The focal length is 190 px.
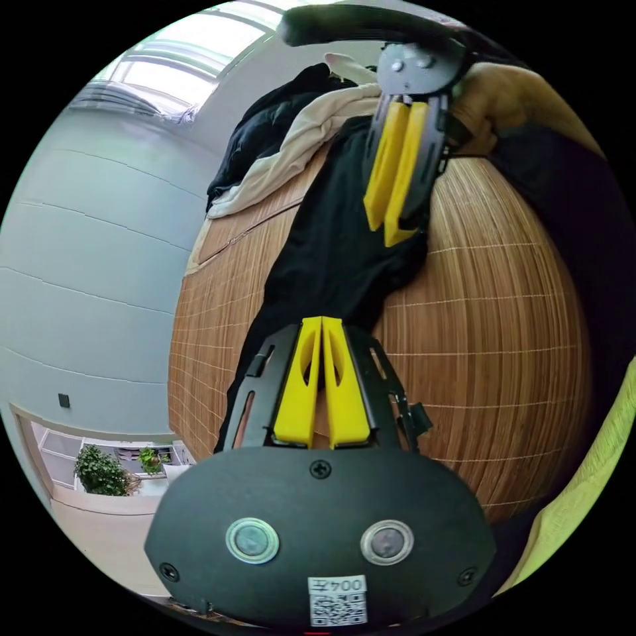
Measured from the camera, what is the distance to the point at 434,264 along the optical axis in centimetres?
24.5

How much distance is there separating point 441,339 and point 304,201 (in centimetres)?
42.0

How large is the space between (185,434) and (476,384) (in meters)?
1.147

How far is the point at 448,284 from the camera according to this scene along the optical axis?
229mm

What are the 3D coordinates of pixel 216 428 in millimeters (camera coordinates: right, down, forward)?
(-360, 360, 517)

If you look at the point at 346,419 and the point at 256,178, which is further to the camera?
the point at 256,178

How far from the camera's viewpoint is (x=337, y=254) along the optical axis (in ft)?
1.114

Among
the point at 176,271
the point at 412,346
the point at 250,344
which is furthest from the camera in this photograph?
the point at 176,271

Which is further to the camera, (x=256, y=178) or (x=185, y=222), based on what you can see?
(x=185, y=222)

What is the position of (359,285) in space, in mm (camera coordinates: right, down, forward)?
(59, -60, 298)

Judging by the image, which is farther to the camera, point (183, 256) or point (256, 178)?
point (183, 256)

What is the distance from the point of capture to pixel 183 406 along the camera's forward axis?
0.733 metres

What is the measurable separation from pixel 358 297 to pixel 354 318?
0.035 meters

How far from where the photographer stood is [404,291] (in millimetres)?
268

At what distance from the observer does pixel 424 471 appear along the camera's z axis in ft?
0.138

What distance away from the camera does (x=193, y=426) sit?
64.2 centimetres

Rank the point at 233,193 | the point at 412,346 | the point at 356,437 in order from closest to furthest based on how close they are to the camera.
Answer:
the point at 356,437, the point at 412,346, the point at 233,193

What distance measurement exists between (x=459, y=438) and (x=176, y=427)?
1.268 metres

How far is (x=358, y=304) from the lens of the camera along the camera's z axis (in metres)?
0.288

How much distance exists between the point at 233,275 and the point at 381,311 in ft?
1.754

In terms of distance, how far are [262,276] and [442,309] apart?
0.435 m

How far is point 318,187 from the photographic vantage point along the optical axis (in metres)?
0.392

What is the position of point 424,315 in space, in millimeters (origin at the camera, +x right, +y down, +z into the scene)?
(146, -9, 245)
